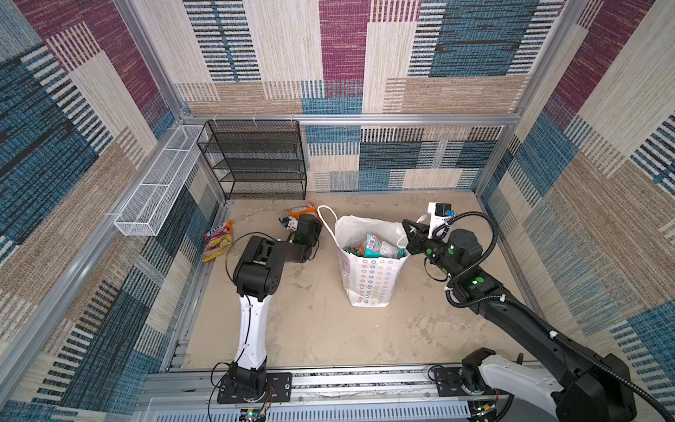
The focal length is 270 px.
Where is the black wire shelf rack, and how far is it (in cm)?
(250, 159), 113.2 cm
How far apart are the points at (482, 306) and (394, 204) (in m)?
0.69
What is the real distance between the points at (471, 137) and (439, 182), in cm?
24.7
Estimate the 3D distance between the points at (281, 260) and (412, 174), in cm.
82.2
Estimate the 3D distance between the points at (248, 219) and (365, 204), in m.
0.51
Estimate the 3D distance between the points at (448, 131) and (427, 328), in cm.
74.3
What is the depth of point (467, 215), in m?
0.63
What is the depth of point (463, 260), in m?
0.58
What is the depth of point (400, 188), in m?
1.28
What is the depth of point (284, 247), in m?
0.63
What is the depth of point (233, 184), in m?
1.16
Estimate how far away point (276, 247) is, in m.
0.63
